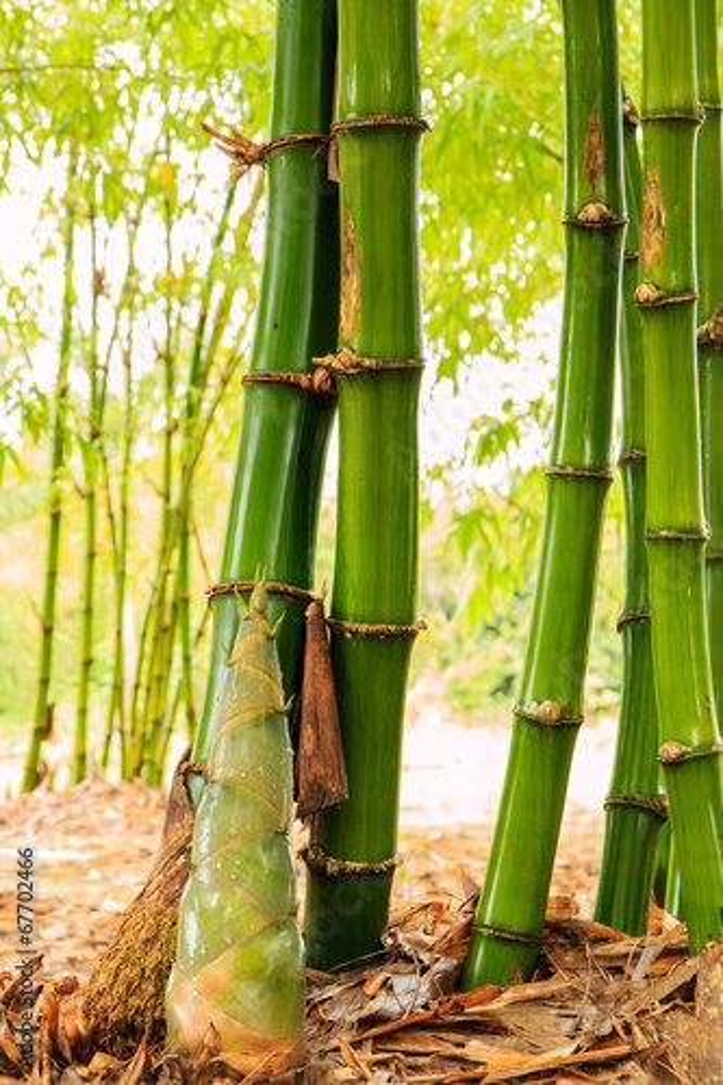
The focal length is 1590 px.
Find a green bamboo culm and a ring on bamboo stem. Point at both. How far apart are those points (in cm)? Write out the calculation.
Green bamboo culm: at (635, 621), depth ≈ 179.2 cm
Ring on bamboo stem: at (252, 148), depth ≈ 172.1 cm
Gap in the image plane ≈ 67.0 cm
Depth gap = 179.2 − 172.1 = 7.1 cm
Distance = √(gap in the image plane² + depth gap²) = √(67.0² + 7.1²) = 67.4 cm
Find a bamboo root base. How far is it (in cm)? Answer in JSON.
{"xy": [144, 945], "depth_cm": 155.3}
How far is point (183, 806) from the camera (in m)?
1.62
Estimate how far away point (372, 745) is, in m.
1.64
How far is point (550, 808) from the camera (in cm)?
163.4
